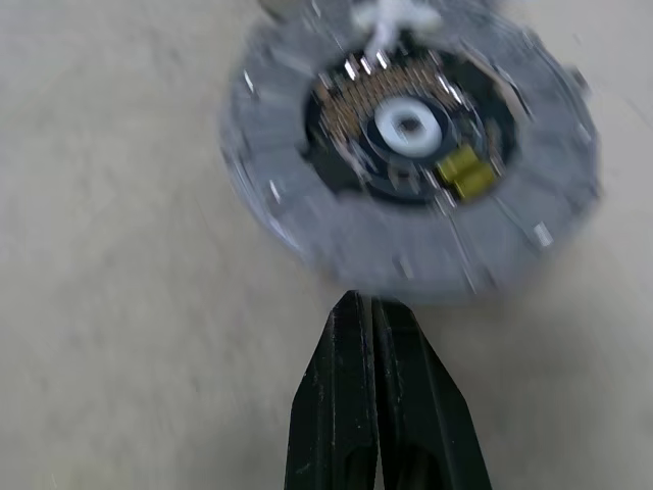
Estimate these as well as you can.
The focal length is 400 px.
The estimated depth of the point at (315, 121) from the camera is 10 centimetres.
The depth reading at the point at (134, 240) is 12 centimetres.
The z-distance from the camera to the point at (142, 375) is 10 centimetres.
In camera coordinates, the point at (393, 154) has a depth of 10 centimetres.
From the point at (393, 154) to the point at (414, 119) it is 1 centimetre.
